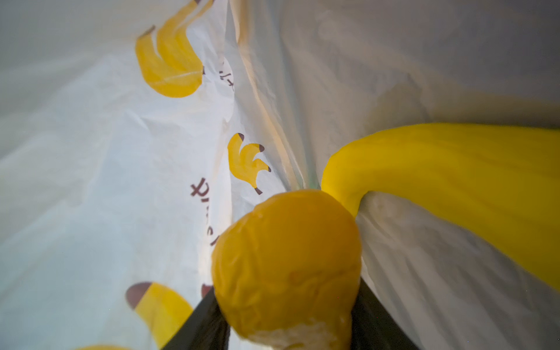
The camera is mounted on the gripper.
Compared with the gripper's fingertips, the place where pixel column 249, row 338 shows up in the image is lower.
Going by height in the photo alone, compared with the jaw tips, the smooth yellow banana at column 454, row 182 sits higher.
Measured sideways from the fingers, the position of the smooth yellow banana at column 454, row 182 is 6.0cm to the right.
